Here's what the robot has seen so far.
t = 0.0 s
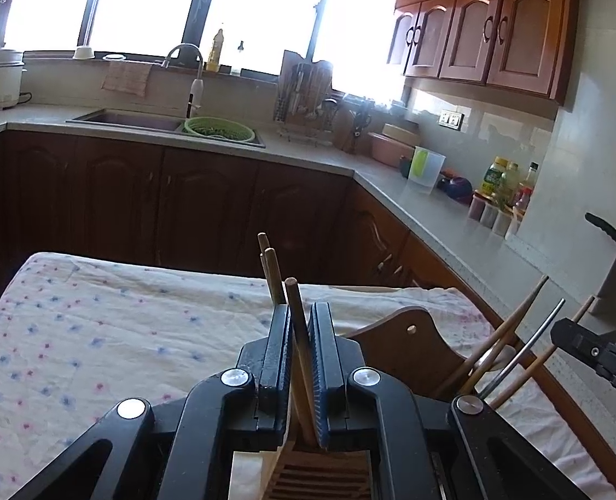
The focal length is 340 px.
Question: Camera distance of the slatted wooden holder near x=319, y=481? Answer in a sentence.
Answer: The z-distance from the camera to the slatted wooden holder near x=319, y=481 is 0.192 m.

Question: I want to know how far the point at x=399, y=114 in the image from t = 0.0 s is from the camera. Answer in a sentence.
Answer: The point at x=399, y=114 in the image from t = 0.0 s sits 1.809 m from the camera.

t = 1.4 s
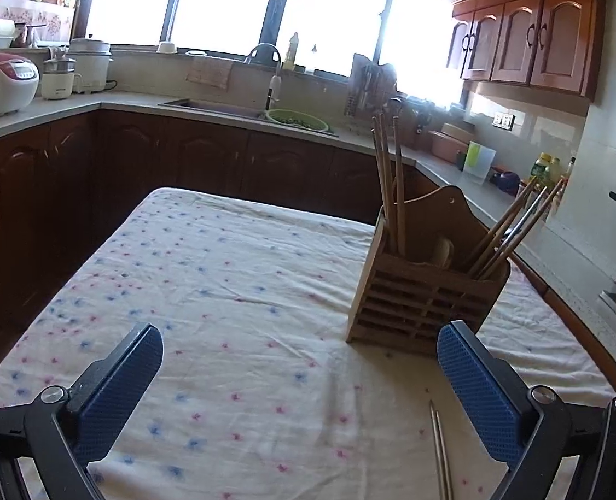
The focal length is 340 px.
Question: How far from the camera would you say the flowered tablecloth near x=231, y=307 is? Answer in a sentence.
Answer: The distance from the camera to the flowered tablecloth near x=231, y=307 is 0.370 m.

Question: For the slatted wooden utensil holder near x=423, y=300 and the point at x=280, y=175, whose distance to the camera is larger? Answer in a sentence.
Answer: For the slatted wooden utensil holder near x=423, y=300 versus the point at x=280, y=175, the deeper object is the point at x=280, y=175.

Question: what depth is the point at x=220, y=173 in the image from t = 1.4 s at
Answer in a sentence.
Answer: The point at x=220, y=173 in the image from t = 1.4 s sits 1.363 m from the camera.

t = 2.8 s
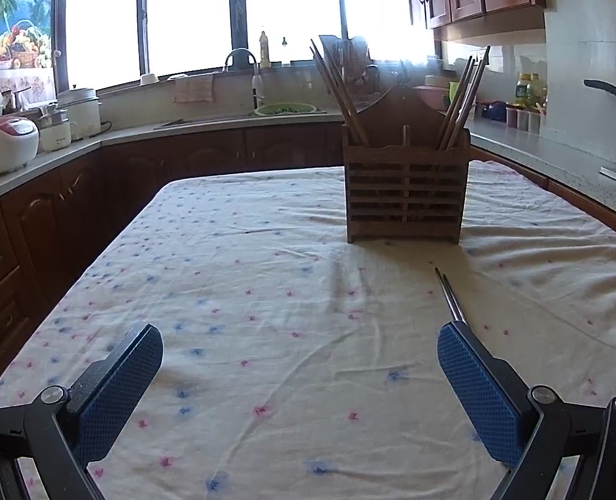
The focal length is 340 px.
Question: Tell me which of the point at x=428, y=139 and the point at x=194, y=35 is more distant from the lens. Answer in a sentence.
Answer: Between the point at x=428, y=139 and the point at x=194, y=35, the more distant from the lens is the point at x=194, y=35.

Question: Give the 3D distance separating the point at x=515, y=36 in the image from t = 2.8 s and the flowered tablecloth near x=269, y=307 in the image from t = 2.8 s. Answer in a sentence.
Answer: The real-world distance between the point at x=515, y=36 in the image from t = 2.8 s and the flowered tablecloth near x=269, y=307 in the image from t = 2.8 s is approximately 1.659 m.

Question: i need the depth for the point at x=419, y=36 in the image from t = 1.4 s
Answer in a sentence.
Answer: The point at x=419, y=36 in the image from t = 1.4 s appears at a camera distance of 1.741 m.

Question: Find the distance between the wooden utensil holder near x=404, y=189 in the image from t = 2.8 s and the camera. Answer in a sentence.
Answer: The camera is separated from the wooden utensil holder near x=404, y=189 in the image from t = 2.8 s by 0.366 m.

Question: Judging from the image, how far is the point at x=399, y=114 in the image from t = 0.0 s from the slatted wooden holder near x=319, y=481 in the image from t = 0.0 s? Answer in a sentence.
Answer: Measured in 3D, the distance from the point at x=399, y=114 in the image from t = 0.0 s to the slatted wooden holder near x=319, y=481 in the image from t = 0.0 s is 1.945 m.

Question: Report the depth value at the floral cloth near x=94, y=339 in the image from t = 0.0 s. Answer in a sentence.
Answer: Relative to the camera, the floral cloth near x=94, y=339 in the image from t = 0.0 s sits at a depth of 0.320 m.

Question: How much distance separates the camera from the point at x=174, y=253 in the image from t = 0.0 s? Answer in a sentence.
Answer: The camera sees the point at x=174, y=253 in the image from t = 0.0 s at a depth of 1.268 m.

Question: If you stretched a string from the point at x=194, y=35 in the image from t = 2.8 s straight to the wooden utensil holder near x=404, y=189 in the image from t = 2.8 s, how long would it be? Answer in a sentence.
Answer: A string stretched from the point at x=194, y=35 in the image from t = 2.8 s to the wooden utensil holder near x=404, y=189 in the image from t = 2.8 s would measure 2.064 m.

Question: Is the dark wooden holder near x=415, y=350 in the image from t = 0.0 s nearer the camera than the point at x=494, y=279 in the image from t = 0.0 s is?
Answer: Yes

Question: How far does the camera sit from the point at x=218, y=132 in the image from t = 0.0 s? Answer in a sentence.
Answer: The camera sees the point at x=218, y=132 in the image from t = 0.0 s at a depth of 1.286 m.

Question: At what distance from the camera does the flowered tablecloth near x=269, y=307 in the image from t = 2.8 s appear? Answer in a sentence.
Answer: The depth of the flowered tablecloth near x=269, y=307 in the image from t = 2.8 s is 0.294 m.

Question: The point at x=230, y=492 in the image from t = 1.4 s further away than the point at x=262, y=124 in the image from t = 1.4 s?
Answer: No

